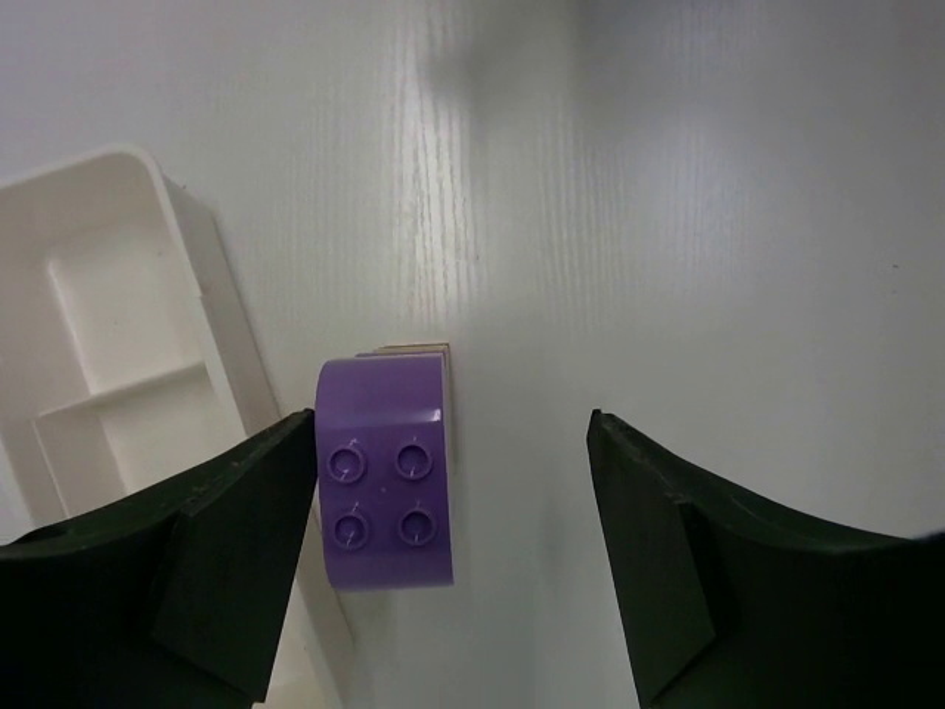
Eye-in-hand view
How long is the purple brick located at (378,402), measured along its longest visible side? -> 2.3 in or so.
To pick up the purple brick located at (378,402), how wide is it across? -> 1.2 in or so.
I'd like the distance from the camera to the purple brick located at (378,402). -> It's about 5.5 in away.
